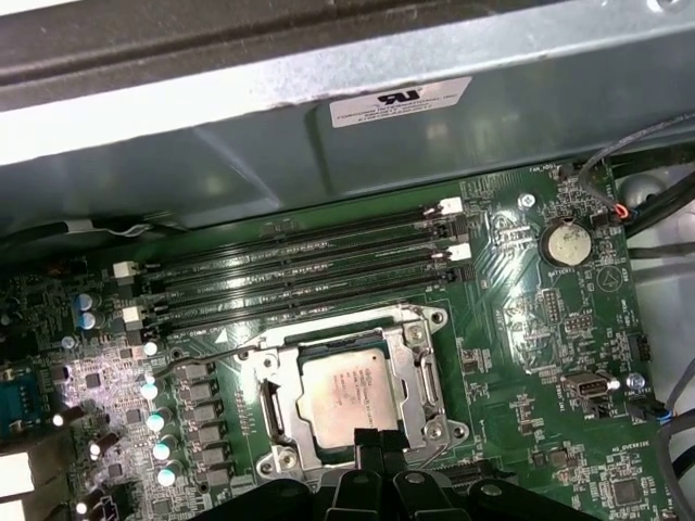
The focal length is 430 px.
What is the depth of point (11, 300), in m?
0.20
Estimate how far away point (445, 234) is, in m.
0.19
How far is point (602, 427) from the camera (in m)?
0.20
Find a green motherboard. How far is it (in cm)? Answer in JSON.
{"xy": [513, 263], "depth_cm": 20.4}
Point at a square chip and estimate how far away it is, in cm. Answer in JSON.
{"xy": [349, 396], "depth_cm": 19.7}
